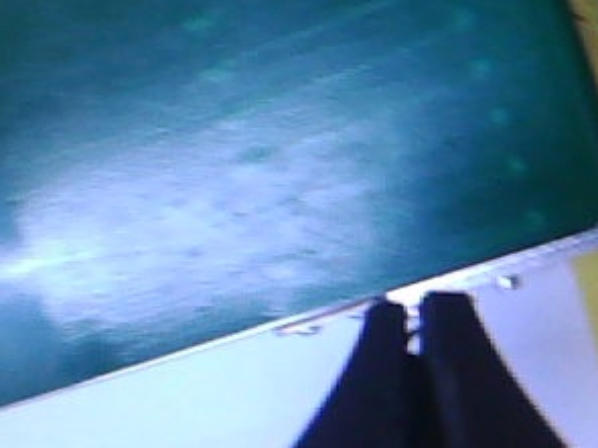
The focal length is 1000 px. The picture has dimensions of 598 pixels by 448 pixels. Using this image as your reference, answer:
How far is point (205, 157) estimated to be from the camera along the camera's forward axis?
0.291 metres

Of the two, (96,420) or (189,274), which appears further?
(96,420)

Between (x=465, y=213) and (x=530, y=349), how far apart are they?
90 mm

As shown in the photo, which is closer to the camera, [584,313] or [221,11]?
[221,11]

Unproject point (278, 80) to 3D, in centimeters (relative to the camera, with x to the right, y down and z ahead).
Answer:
(-0.6, -4.1, 28.7)

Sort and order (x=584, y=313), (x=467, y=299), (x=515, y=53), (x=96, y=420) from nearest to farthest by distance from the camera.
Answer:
1. (x=467, y=299)
2. (x=515, y=53)
3. (x=584, y=313)
4. (x=96, y=420)

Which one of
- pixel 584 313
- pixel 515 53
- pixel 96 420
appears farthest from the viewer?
pixel 96 420

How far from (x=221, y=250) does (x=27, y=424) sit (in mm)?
126

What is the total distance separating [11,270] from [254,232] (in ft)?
0.228

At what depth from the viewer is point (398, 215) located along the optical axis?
0.930 feet

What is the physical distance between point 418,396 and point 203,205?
20.2 cm

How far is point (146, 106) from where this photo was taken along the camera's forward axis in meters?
0.292

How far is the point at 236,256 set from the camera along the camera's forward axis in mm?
291

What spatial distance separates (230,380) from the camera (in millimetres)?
366

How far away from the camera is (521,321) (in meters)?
0.349

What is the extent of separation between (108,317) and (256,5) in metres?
0.098

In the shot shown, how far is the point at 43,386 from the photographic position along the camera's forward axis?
0.299 meters

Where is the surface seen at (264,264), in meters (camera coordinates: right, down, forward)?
(-0.010, 0.011, 0.290)

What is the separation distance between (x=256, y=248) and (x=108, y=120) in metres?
0.056

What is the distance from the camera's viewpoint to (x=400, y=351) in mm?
100

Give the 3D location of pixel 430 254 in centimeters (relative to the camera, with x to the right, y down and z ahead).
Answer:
(3.7, 0.9, 28.3)

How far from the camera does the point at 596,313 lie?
0.317 m

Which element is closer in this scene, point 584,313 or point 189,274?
point 189,274
